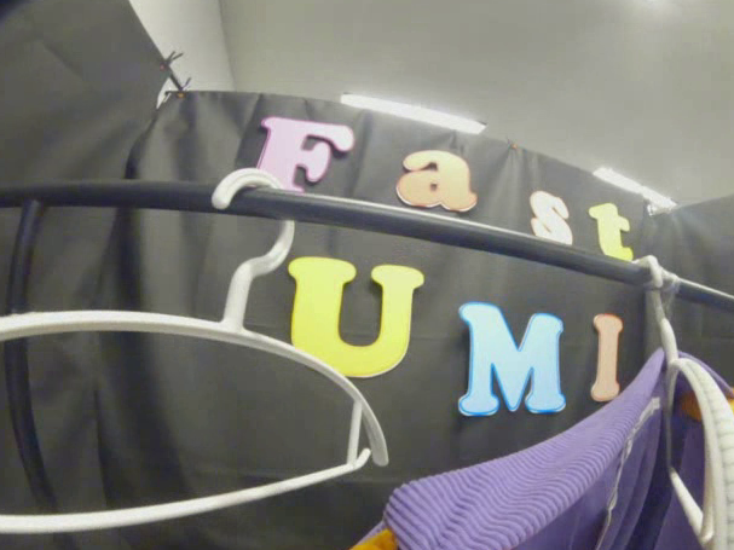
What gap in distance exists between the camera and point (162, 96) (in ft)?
3.245

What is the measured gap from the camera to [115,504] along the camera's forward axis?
0.666 m

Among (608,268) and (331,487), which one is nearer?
(608,268)

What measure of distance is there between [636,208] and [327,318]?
1490 millimetres

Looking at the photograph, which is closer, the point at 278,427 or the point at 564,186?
the point at 278,427

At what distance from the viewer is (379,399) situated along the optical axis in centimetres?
92.6

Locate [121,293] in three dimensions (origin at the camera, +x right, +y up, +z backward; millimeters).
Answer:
(-620, -26, -834)

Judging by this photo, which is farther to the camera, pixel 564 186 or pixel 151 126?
pixel 564 186

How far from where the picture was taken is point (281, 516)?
762 millimetres

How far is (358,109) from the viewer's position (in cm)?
113.7

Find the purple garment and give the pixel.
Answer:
(532, 492)

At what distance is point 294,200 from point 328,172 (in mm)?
906

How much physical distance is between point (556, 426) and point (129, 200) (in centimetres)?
125.2

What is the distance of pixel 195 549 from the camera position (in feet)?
2.224

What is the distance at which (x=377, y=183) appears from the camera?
1097 mm

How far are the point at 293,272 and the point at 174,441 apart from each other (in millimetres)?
570

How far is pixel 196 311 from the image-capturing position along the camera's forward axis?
0.886 meters

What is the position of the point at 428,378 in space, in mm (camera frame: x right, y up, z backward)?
(161, -310, -975)
